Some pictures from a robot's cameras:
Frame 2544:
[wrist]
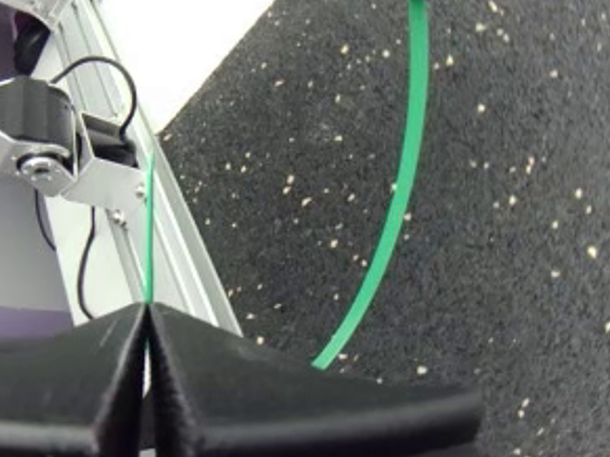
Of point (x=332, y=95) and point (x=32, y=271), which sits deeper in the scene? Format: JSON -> {"result": "point (x=32, y=271)"}
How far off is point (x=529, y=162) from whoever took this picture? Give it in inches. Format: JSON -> {"result_in": 10.3}
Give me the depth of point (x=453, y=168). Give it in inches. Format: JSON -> {"result_in": 11.4}
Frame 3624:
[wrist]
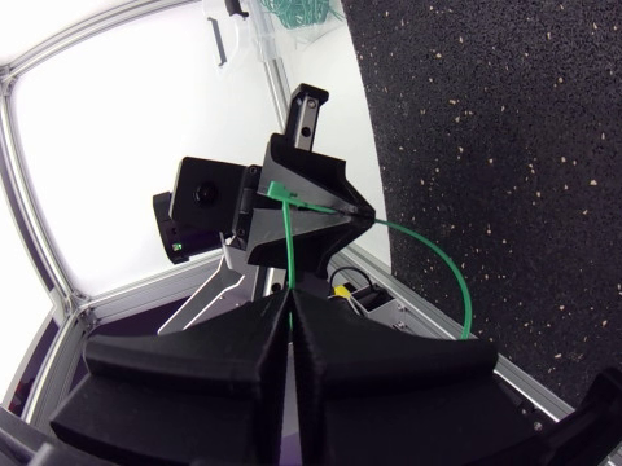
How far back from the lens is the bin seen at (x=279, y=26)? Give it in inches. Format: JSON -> {"result_in": 13.2}
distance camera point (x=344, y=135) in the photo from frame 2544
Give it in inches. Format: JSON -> {"result_in": 13.3}
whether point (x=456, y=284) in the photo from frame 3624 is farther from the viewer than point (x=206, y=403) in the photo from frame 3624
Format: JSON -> {"result": true}
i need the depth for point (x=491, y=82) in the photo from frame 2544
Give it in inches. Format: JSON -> {"result_in": 11.0}
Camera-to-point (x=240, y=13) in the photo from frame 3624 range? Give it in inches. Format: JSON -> {"result_in": 10.5}
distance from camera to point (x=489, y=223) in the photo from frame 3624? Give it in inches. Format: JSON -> {"result_in": 10.6}
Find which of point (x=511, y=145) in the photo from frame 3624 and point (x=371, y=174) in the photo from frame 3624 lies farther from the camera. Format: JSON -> {"result": "point (x=371, y=174) in the photo from frame 3624"}
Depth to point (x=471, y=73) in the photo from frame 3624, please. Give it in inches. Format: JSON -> {"result_in": 8.5}
